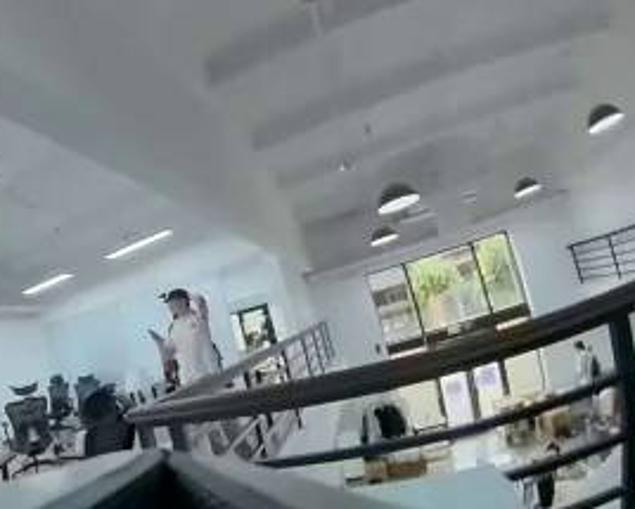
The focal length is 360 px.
Am I right that pixel (x=148, y=420) is closer to the camera than pixel (x=420, y=290), or not? Return a boolean.
true
Report the depth value at pixel (x=155, y=410). In meters, please. Number only.
1.11
Pixel (x=181, y=20) or pixel (x=486, y=178), farther from camera?
pixel (x=486, y=178)
